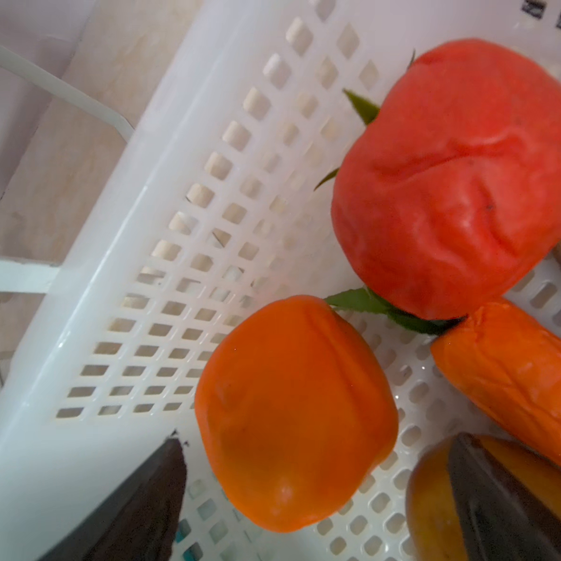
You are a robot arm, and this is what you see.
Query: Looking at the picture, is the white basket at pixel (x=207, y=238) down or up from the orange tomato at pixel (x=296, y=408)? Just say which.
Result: Up.
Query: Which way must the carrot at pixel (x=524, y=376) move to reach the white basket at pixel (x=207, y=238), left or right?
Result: Left.
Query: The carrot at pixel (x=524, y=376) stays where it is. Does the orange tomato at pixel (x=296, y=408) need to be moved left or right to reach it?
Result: Right.
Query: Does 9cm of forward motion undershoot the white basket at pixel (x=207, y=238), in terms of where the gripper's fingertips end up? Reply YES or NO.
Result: NO.
